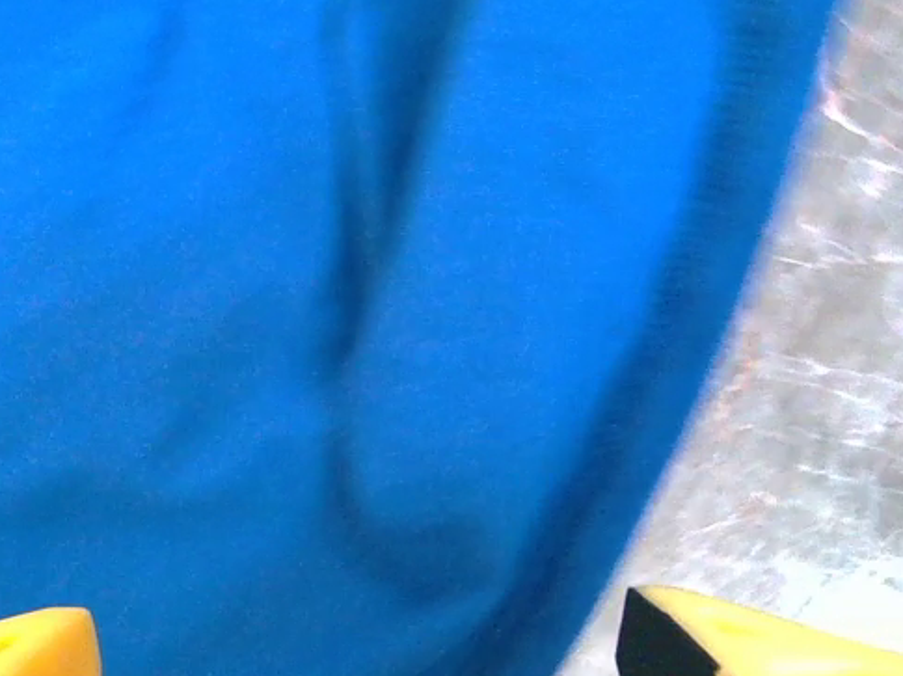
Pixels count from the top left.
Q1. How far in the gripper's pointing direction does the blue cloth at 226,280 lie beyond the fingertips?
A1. About 12 centimeters along the axis.

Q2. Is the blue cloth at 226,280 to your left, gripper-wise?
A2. yes

